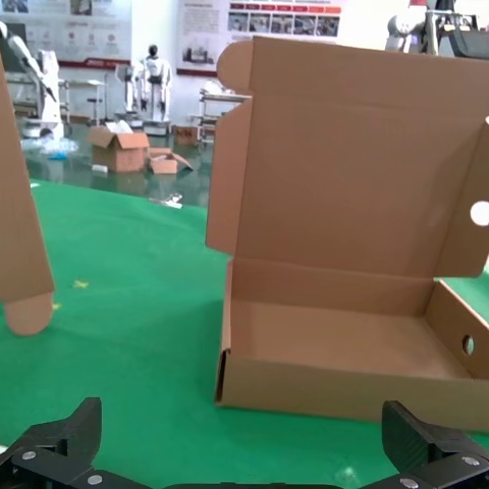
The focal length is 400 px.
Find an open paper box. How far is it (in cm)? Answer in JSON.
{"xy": [374, 307], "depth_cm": 45.1}
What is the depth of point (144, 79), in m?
4.717
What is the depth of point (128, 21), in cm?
475.2
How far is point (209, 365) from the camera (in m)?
0.349
